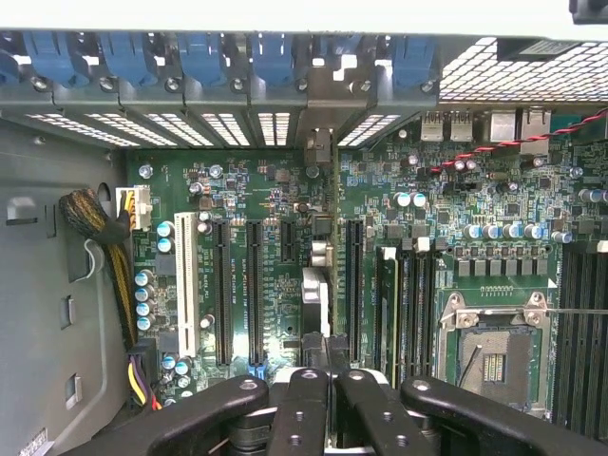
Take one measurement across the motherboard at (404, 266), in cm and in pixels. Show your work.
Physical size ≈ 27.6 cm
Edges: (134, 256), (562, 273)
Apparent size = √((562 − 134)² + (273 − 256)²) = 428 px
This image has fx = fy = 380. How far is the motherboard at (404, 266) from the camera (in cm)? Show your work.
Depth = focal length × physical size ÷ apparent size = 380 × 27.6 ÷ 428 = 24.5 cm
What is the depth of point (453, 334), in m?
0.244
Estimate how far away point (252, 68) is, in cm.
11.6
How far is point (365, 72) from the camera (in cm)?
11.9
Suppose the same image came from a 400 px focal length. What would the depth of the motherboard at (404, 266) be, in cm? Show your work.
Depth = focal length × physical size ÷ apparent size = 400 × 27.6 ÷ 428 = 25.8 cm
